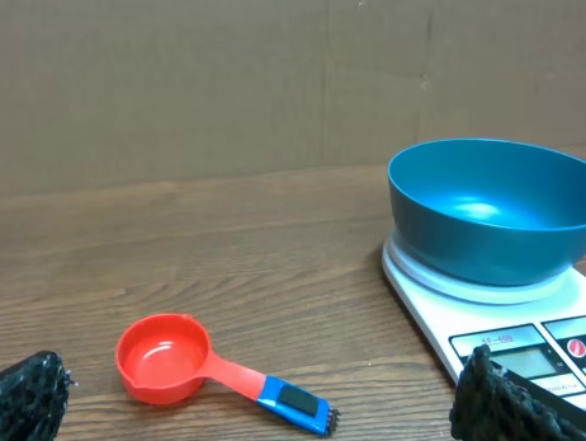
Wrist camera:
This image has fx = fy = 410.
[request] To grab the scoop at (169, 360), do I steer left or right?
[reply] left
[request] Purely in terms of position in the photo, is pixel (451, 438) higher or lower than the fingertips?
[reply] lower
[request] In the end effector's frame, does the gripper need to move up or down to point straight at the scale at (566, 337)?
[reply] down
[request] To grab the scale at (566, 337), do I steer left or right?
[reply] right
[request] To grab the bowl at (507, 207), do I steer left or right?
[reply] right
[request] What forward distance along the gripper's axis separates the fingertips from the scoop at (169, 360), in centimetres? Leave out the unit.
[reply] 15.6
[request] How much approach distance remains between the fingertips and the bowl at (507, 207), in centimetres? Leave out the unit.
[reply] 29.0
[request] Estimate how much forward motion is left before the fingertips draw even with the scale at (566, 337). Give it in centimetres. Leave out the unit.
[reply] 15.6
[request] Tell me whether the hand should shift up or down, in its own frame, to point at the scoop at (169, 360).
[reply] down
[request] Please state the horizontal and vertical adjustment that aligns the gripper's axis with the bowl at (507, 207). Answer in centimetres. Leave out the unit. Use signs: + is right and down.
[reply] [22.8, 8.1]
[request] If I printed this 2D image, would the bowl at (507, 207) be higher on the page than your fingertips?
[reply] yes
